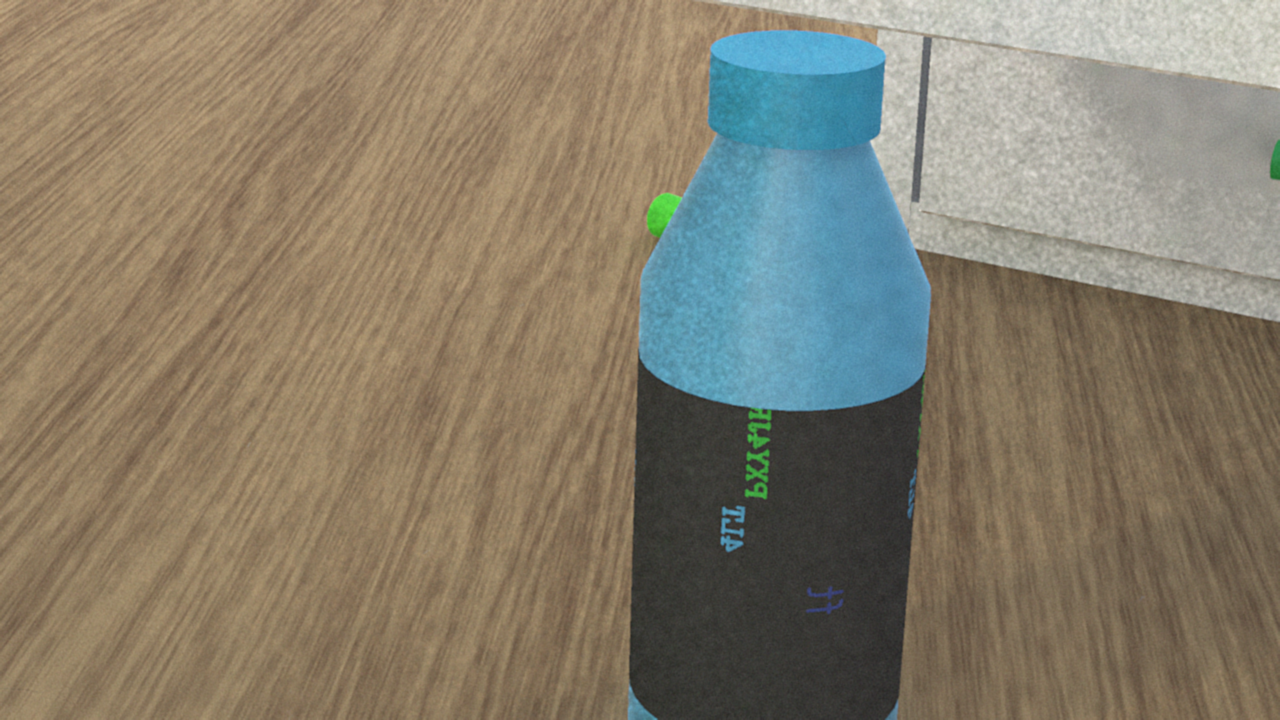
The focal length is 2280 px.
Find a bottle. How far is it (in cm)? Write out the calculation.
Pixel: (778, 403)
Edge pixels: (637, 372), (923, 382)
Size in the image = √((923 - 637)² + (382 - 372)²) = 286 px
Physical size ≈ 5.0 cm
Distance = focal length × physical size / size in the image = 2280 × 5.0 / 286 = 39.9 cm
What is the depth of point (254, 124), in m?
0.826
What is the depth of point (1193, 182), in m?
0.653
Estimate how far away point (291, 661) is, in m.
0.467
